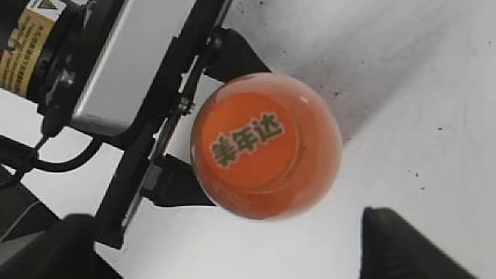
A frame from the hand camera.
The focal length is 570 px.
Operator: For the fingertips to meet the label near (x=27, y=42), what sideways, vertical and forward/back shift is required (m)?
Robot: Left: 0.092 m, up: 0.002 m, forward: 0.168 m.
